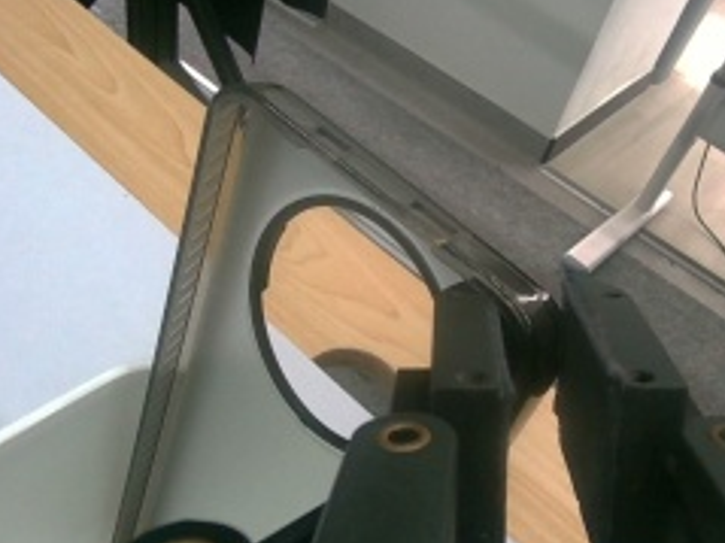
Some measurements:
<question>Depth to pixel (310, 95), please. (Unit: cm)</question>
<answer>~164.9 cm.</answer>
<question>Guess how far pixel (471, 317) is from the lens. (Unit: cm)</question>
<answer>~9.2 cm.</answer>
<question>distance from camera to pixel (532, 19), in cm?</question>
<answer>~149.7 cm.</answer>
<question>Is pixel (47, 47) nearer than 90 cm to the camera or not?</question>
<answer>Yes.</answer>
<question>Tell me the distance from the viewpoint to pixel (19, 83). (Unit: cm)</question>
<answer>~43.8 cm.</answer>
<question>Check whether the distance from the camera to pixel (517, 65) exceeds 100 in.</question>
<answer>No.</answer>
